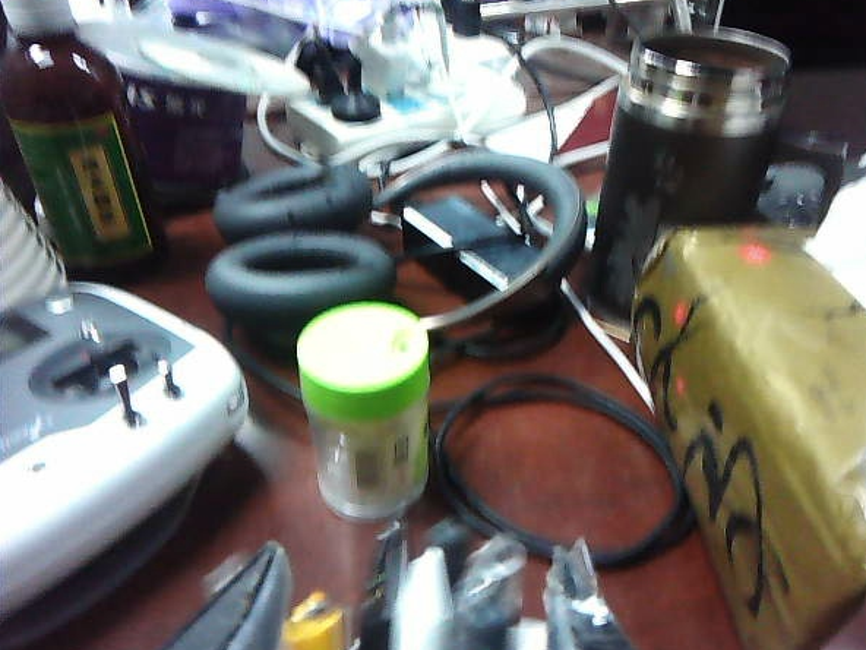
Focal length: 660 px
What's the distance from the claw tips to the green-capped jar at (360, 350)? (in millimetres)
166 mm, roughly.
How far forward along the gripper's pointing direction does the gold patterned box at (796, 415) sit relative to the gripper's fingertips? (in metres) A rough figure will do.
Around 0.11 m to go.
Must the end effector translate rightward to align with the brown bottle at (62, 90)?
No
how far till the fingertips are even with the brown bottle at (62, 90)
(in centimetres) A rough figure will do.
29 cm from the fingertips.
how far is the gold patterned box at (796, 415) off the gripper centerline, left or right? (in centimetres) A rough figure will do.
Best guess: 11 cm to the right.
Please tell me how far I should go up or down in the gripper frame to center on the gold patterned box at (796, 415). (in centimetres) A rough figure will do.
Move 7 cm down.
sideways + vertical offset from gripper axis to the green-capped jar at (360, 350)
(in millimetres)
You'd move 38 mm to the left and 68 mm down.
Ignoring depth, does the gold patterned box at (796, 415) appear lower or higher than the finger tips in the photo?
In the photo, the gold patterned box at (796, 415) appears higher than the finger tips.
